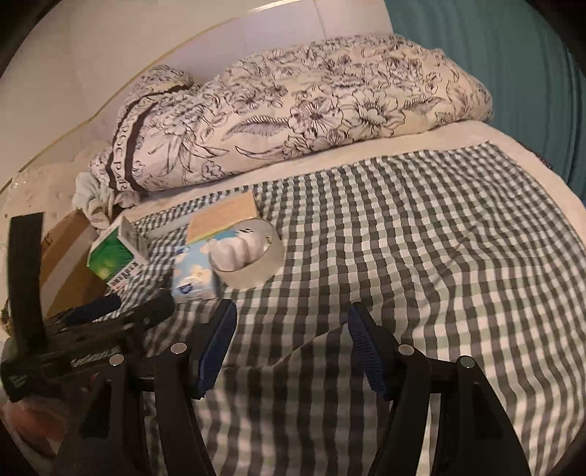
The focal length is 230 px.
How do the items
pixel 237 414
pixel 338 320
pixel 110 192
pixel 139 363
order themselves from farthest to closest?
pixel 110 192 → pixel 338 320 → pixel 237 414 → pixel 139 363

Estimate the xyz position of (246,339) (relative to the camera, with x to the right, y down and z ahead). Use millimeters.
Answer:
(-42, 83, 187)

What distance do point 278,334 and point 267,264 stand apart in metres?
0.07

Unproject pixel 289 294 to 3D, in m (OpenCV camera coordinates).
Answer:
(-0.003, 0.046, 0.212)

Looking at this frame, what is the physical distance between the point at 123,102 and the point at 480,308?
1.18 meters

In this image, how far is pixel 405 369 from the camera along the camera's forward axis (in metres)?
0.06

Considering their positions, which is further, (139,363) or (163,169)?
(163,169)

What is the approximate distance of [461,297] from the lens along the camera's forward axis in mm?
143

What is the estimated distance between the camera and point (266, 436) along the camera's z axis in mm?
120

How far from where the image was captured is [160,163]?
0.43m

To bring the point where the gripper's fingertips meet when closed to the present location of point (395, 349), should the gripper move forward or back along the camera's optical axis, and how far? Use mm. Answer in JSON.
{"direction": "back", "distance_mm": 55}

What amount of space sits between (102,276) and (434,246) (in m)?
0.47

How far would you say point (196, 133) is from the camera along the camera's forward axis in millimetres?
410

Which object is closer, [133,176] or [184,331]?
[184,331]

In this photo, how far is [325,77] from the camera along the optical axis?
1.313 ft

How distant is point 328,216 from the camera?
0.28m

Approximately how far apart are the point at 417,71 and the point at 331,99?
24.9 centimetres

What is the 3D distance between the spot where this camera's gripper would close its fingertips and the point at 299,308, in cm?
7.1

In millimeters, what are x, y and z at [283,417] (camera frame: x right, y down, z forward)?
(-7, 124, 129)

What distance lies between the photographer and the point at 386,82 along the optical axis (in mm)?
354

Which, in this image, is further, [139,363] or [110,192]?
[110,192]

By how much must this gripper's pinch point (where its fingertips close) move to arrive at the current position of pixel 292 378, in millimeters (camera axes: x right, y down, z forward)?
(-2, 63, 19)

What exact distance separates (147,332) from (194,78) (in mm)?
1262

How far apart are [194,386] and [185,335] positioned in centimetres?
17.0

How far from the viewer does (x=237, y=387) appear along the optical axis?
147mm

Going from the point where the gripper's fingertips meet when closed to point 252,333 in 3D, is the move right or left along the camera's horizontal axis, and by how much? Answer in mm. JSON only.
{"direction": "left", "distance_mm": 37}

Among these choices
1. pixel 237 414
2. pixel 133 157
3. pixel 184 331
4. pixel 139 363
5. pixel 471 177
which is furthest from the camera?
pixel 133 157
